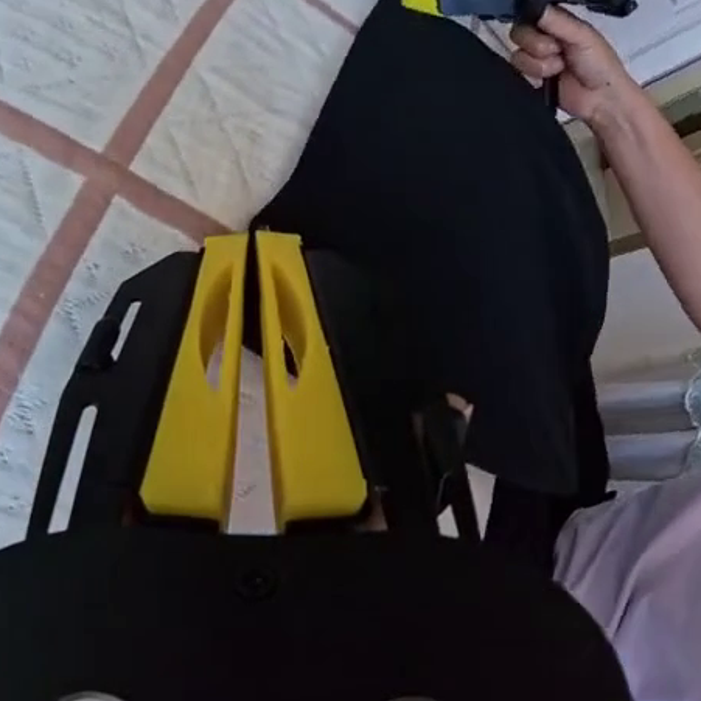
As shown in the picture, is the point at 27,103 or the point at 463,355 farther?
the point at 463,355

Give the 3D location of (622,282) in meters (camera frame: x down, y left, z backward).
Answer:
(-0.180, -0.953, -1.392)

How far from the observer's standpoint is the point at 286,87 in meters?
0.191

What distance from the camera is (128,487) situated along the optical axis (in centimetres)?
6.3

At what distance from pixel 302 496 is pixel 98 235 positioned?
11.4 centimetres

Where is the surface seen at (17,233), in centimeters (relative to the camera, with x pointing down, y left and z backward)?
(-3.3, 10.5, -10.8)

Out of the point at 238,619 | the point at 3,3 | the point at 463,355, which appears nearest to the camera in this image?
the point at 238,619

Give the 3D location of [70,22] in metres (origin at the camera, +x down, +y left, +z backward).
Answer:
(-0.131, 0.109, -0.116)

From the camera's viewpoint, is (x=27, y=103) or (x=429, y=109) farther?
(x=429, y=109)

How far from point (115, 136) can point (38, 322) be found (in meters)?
0.076

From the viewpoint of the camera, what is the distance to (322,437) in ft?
0.253

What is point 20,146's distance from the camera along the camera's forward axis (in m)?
0.107

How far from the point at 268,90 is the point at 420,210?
102 mm

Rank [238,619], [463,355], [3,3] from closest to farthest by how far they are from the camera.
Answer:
[238,619]
[3,3]
[463,355]

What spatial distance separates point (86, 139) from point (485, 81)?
285 millimetres

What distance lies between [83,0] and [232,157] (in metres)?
0.101

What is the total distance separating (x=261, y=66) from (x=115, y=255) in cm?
12.6

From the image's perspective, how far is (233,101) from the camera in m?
0.168

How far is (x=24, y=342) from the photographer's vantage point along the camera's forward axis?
110mm

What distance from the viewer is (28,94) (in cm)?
10.8

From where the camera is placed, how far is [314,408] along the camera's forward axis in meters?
0.081

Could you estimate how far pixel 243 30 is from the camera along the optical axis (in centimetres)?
17.6

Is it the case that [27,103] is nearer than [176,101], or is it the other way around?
[27,103]
